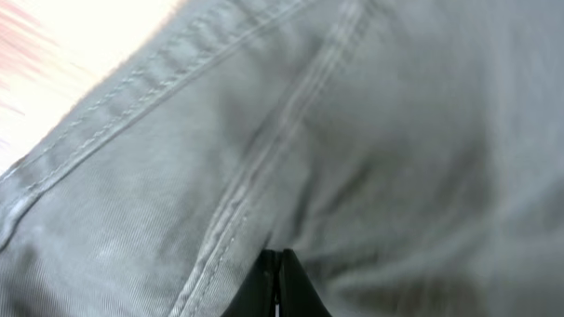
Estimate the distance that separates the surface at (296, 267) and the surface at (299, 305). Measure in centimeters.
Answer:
1.9 cm.
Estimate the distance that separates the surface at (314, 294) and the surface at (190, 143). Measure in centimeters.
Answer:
7.4 cm.
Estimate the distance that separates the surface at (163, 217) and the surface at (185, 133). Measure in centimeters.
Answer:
3.4 cm.
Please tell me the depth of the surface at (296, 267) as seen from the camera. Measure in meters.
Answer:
0.080 m.
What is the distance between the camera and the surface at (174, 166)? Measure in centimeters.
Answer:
11.6 cm.
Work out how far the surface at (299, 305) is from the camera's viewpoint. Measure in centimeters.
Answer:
6.1 cm.
